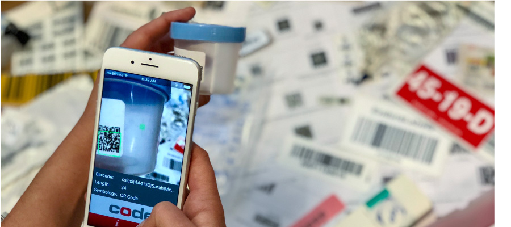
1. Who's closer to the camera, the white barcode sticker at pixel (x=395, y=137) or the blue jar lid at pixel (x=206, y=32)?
The closer one is the blue jar lid.
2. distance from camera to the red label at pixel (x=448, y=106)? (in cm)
Its depth is about 52.8 cm.
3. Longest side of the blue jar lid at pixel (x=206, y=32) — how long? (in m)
Around 0.057 m long.
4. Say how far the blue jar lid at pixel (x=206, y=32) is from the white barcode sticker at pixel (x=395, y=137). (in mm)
Roughly 248 mm in a straight line.
